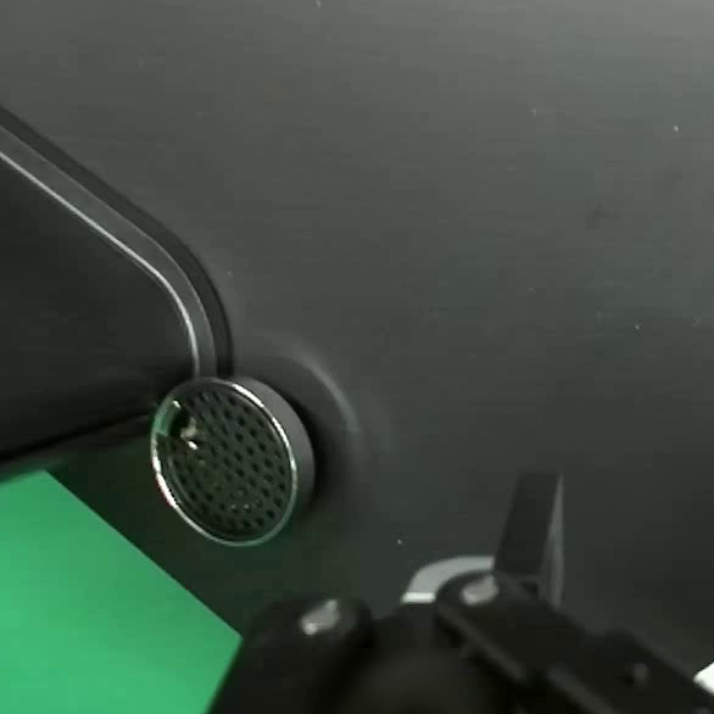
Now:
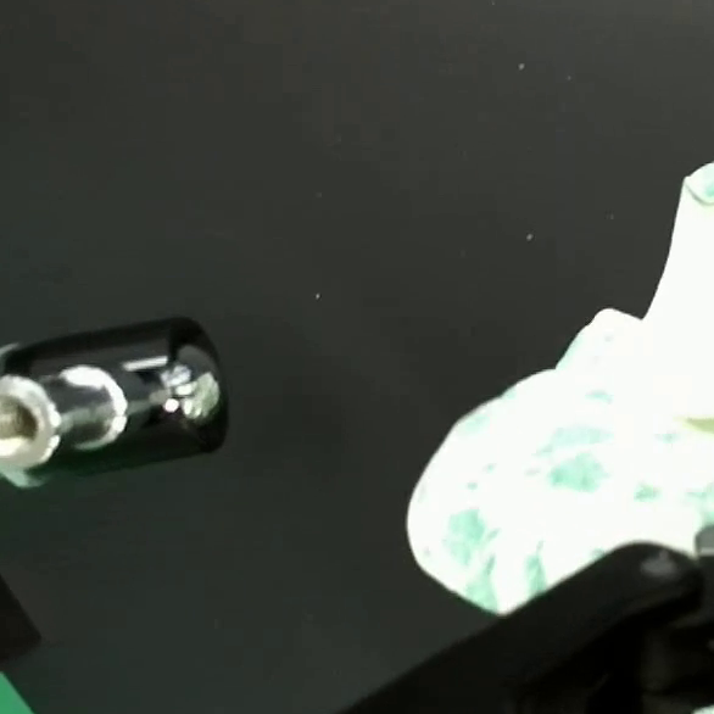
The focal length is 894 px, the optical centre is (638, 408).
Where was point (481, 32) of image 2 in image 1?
out of view
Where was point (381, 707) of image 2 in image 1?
on the gripper
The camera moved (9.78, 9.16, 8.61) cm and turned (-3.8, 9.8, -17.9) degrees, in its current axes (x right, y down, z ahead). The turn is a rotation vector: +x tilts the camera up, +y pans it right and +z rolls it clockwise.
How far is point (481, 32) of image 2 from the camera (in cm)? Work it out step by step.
Same point in image 1: out of view, so can't triangulate
Depth ≈ 30.3 cm
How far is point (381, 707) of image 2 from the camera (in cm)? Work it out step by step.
Same point in image 1: it moves with the camera, so can't triangulate
Depth ≈ 9.2 cm
